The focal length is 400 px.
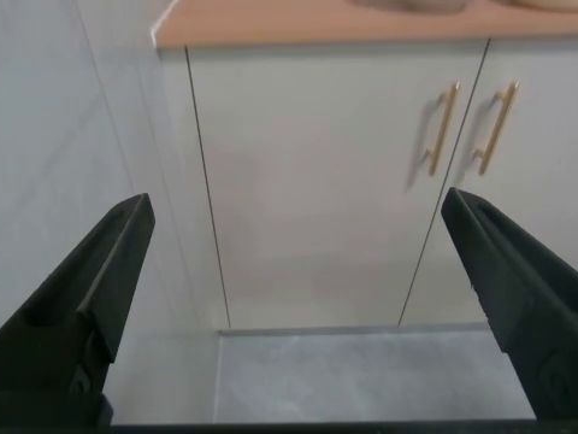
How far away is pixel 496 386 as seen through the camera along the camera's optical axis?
916 millimetres

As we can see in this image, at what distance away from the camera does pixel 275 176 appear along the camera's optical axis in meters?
0.617

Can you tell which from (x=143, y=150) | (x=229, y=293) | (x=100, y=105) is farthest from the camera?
(x=229, y=293)

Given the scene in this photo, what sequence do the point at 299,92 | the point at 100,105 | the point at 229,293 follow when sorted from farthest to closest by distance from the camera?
the point at 229,293
the point at 299,92
the point at 100,105

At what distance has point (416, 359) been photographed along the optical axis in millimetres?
966

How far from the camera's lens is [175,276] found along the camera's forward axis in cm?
53.5

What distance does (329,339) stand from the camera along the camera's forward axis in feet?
3.285

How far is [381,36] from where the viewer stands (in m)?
0.480

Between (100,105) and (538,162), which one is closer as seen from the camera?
(100,105)

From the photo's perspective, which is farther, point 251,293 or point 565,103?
point 251,293

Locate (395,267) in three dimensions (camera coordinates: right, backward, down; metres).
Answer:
(0.210, -0.787, 0.099)

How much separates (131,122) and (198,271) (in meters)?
0.378

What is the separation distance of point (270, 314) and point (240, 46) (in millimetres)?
569

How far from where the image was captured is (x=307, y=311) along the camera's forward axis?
0.863m

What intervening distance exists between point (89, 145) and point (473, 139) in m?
0.538

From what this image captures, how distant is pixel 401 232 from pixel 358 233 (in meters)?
0.081

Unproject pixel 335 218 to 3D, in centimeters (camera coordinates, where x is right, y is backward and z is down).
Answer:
(8.0, -69.0, 0.3)

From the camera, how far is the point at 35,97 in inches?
8.37

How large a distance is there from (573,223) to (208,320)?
2.368 feet

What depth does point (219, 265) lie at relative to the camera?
74.2 cm

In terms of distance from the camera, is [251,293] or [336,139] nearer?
[336,139]

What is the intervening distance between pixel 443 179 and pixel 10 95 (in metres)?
0.603

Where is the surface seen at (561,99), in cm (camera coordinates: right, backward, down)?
(38.5, -56.8, -16.6)
